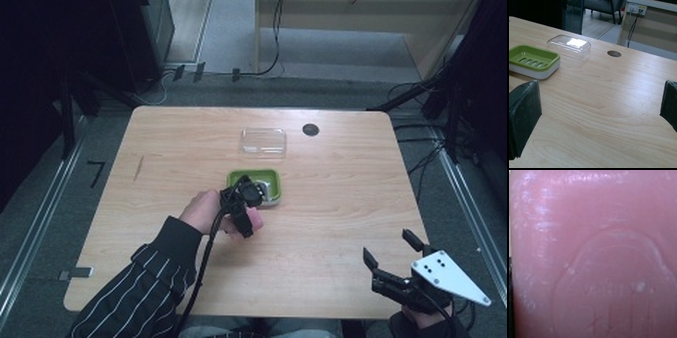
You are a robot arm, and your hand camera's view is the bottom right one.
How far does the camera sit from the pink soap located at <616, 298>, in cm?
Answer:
6.7 cm.
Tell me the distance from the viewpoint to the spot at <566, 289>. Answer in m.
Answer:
0.066 m.
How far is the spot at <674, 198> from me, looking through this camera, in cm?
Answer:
6.5 cm.
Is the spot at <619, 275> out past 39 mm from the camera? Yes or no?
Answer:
Yes.
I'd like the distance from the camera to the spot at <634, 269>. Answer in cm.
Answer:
6.6 cm.
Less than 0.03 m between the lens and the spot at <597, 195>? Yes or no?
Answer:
No.
